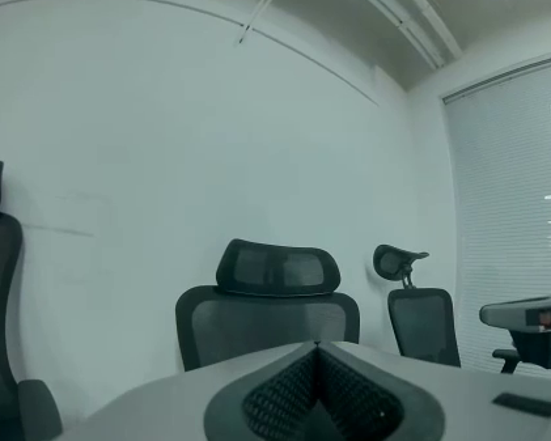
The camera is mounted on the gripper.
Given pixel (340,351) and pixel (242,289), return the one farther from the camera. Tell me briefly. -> It would be pixel (242,289).
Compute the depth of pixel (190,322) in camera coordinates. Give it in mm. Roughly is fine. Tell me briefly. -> Approximately 421 mm.
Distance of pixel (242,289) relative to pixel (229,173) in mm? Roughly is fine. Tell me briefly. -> It comes to 384 mm.
